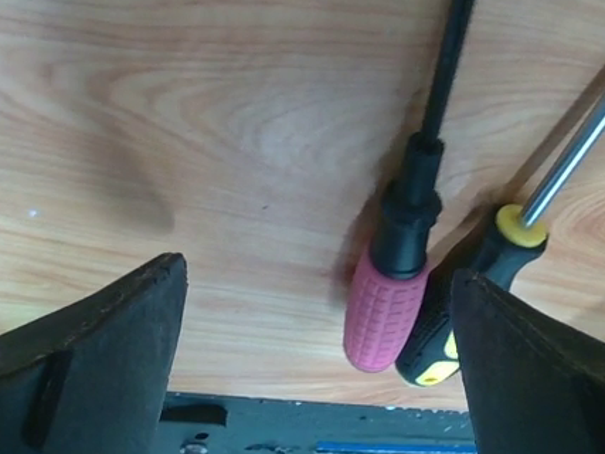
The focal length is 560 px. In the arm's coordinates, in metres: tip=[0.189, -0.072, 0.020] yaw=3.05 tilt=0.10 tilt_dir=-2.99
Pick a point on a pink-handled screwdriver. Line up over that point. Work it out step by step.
Pink-handled screwdriver: pixel (390, 277)
Spot straight below the gripper: (312, 227)
Gap right in the picture ~ 0.020 m
Gap up in the picture ~ -0.003 m
Picture right, in the arm's axes = (cos(yaw), sin(yaw)) = (cos(3.05), sin(3.05)) = (-0.996, 0.091)
Picture up, in the arm's axes = (-sin(yaw), cos(yaw)) = (-0.091, -0.996)
Move = gap right * picture right + gap up * picture up = 0.020 * (-0.996, 0.091) + (-0.003) * (-0.091, -0.996) = (-0.020, 0.005) m
Target = tip + move = (0.189, -0.072) + (-0.020, 0.005) = (0.169, -0.067) m
Distance to move = sqrt((-0.020)**2 + 0.005**2) = 0.021 m
Already lined up (within 0.02 m)? 0.021 >= 0.02, so no
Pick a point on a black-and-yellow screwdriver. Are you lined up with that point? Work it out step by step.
Black-and-yellow screwdriver: pixel (513, 239)
Spot straight below the gripper: (312, 227)
Gap right in the picture ~ 0.054 m
Gap up in the picture ~ 0.007 m, after correcting for the viewing angle (in raw pixels, the point is below the landing spot)
Picture right, in the arm's axes = (cos(yaw), sin(yaw)) = (cos(3.05), sin(3.05)) = (-0.996, 0.091)
Picture up, in the arm's axes = (-sin(yaw), cos(yaw)) = (-0.091, -0.996)
Move = gap right * picture right + gap up * picture up = 0.054 * (-0.996, 0.091) + 0.007 * (-0.091, -0.996) = (-0.054, -0.002) m
Target = tip + move = (0.189, -0.072) + (-0.054, -0.002) = (0.135, -0.074) m
Distance to move = sqrt((-0.054)**2 + (-0.002)**2) = 0.054 m
Lined up (within 0.02 m)? 0.054 >= 0.02, so no
